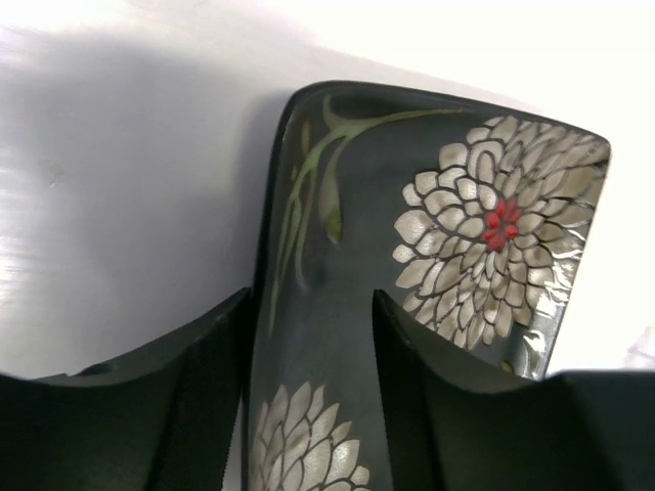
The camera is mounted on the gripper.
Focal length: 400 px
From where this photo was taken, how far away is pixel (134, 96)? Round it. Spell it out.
eleven centimetres

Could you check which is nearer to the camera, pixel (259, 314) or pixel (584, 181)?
pixel (259, 314)

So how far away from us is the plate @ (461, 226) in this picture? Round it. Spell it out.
nineteen centimetres

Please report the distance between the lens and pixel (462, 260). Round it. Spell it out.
twenty centimetres

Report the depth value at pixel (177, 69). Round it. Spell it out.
eleven centimetres

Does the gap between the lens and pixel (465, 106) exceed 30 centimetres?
no

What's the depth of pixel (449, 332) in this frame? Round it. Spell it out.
twenty-one centimetres

